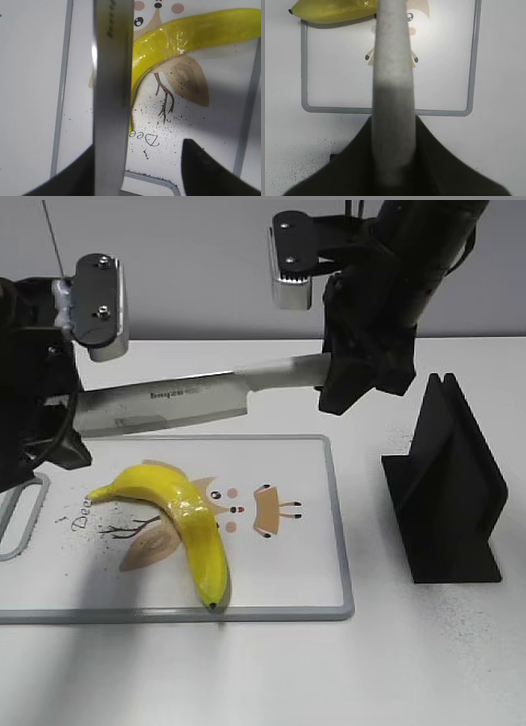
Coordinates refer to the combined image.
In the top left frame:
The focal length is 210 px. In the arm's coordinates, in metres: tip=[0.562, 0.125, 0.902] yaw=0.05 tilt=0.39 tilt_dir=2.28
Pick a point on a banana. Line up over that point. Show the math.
Banana: at (196, 30)
Going straight down, the gripper lands at: (170, 121)
Gap right in the image ~ 0.027 m
Gap up in the image ~ 0.091 m
Image right, in the arm's axes = (cos(yaw), sin(yaw)) = (cos(0.05), sin(0.05)) = (0.999, 0.050)
Image up, in the arm's axes = (-sin(yaw), cos(yaw)) = (-0.050, 0.999)
Move = gap right * image right + gap up * image up = 0.027 * (0.999, 0.050) + 0.091 * (-0.050, 0.999) = (0.022, 0.092) m
Goal = tip + move = (0.562, 0.125) + (0.022, 0.092) = (0.584, 0.217) m
Distance to move = sqrt(0.022**2 + 0.092**2) = 0.095 m
Lined up before moving (within 0.02 m)? 0.095 >= 0.02, so no
